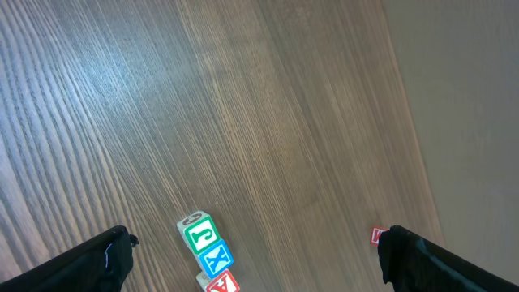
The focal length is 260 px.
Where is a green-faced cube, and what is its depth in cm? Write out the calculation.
Pixel: (197, 228)
Endpoints: (190, 216), (208, 247)
Size in pixels = sqrt((208 - 190)^2 + (247 - 216)^2) = 36 px
True size: about 3.7 cm
Depth = focal length * true size / size in pixels = 260 * 3.7 / 36 = 26.7 cm
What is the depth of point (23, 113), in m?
0.22
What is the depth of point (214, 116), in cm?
30.4
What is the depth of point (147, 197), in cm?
26.4
